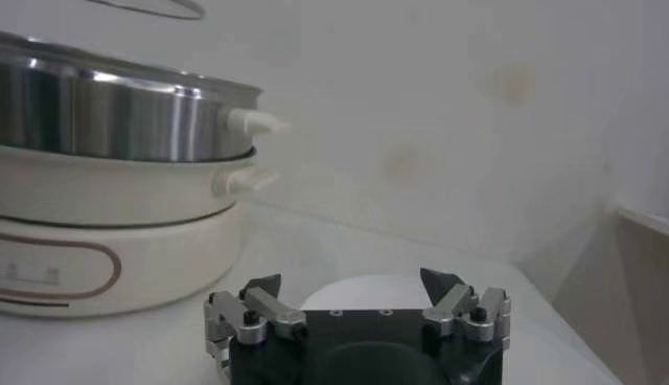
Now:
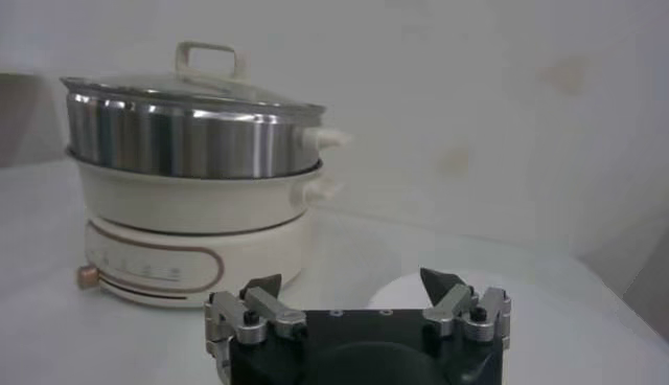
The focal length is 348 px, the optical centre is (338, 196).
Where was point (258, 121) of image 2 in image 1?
[178, 94]
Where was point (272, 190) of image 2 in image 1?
[191, 178]
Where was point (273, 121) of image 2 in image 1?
[197, 96]
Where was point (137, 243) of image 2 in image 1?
[1, 233]
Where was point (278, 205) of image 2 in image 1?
[198, 197]
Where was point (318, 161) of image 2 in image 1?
[251, 148]
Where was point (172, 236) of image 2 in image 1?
[55, 227]
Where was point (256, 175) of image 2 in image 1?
[174, 157]
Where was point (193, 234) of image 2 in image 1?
[85, 226]
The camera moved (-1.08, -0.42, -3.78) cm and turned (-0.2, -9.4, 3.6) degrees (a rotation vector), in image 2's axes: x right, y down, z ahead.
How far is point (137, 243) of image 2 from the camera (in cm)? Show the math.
In image 1: (1, 233)
Lens distortion: small
With the camera's turn undone = (1, 233) rotated by (0.2, 9.4, -3.6) degrees = (100, 244)
Parallax in x = 100 - 137 = -37 px
Pixels from centre = 100 - 338 = -238 px
Depth = (focal length · move right - pixels from centre · move ahead) / parallax = (348 · (-1.08) - (-238) · (-3.78)) / (-37) = (-375.84 - 899.64) / (-37) = -1275.48 / (-37) = 34.5 cm
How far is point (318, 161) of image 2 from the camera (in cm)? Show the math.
In image 1: (251, 148)
Lens distortion: small
With the camera's turn undone = (251, 148) rotated by (0.2, 9.4, -3.6) degrees = (307, 152)
Parallax in x = 307 - 318 = -11 px
Pixels from centre = 307 - 338 = -31 px
Depth = (focal length · move right - pixels from centre · move ahead) / parallax = (348 · (-1.08) - (-31) · (-3.78)) / (-11) = (-375.84 - 117.18) / (-11) = -493.02 / (-11) = 44.8 cm
